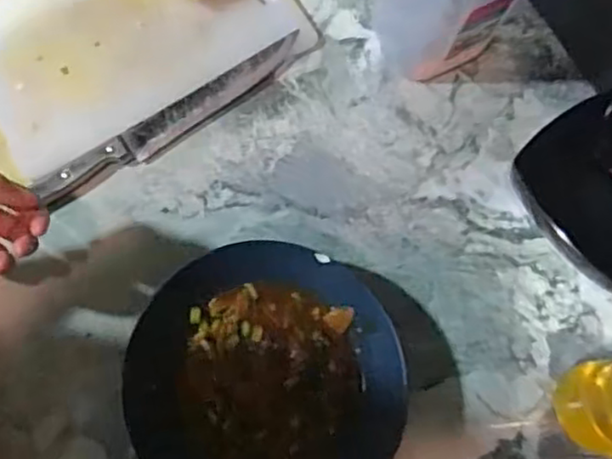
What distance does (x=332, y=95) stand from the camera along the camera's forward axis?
61.3 cm

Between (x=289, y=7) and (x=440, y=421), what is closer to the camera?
(x=440, y=421)

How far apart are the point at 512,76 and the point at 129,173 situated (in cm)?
36.0

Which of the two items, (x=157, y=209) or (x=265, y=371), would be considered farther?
(x=157, y=209)

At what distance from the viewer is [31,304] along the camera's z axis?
0.52m

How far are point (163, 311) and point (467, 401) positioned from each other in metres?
0.24

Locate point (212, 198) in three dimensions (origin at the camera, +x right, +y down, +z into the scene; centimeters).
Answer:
(-8.2, -2.7, 56.9)

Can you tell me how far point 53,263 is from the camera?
0.53 m

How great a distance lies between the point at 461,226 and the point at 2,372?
387mm

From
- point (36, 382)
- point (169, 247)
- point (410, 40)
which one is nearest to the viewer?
point (36, 382)

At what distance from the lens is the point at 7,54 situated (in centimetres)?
58.0

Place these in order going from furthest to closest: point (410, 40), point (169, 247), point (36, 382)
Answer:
point (410, 40) → point (169, 247) → point (36, 382)

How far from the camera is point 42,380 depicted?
0.50m

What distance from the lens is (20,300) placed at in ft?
1.69

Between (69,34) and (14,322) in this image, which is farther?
(69,34)

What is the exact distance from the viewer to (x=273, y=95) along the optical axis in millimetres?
604

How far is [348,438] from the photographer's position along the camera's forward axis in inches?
19.36

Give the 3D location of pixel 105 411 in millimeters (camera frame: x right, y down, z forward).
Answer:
(-152, 137, 498)

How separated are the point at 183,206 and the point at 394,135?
19.7 cm

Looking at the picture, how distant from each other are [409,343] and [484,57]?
0.910ft

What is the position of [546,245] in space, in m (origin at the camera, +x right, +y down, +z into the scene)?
(0.194, 0.011, 0.584)

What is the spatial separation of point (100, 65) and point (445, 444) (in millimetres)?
425

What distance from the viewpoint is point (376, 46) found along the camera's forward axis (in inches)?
24.95
